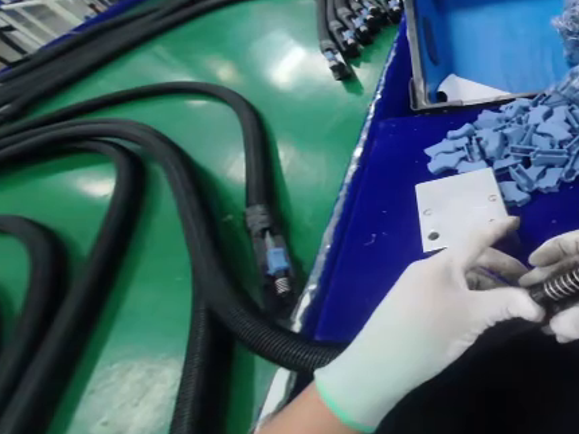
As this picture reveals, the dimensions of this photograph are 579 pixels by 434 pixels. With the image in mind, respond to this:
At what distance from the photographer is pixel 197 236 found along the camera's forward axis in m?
0.682

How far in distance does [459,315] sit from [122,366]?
1.558ft

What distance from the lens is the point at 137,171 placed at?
0.988 meters

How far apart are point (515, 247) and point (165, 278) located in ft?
1.715

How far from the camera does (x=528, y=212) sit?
0.421 meters

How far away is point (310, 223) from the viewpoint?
0.670m

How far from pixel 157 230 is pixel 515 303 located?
65.7 cm

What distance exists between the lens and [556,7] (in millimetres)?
607

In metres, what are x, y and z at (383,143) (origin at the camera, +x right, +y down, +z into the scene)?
(0.112, -0.130, 0.618)

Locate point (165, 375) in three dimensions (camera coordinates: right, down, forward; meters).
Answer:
(-0.110, 0.219, 0.644)

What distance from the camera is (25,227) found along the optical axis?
1.027 m

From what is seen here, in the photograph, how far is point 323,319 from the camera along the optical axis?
491mm

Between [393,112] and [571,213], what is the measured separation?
1.443ft

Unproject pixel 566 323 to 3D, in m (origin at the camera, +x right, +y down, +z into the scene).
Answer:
(0.173, 0.105, 0.268)

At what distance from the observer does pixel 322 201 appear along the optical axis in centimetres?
70.8

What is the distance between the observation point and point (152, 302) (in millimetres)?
747
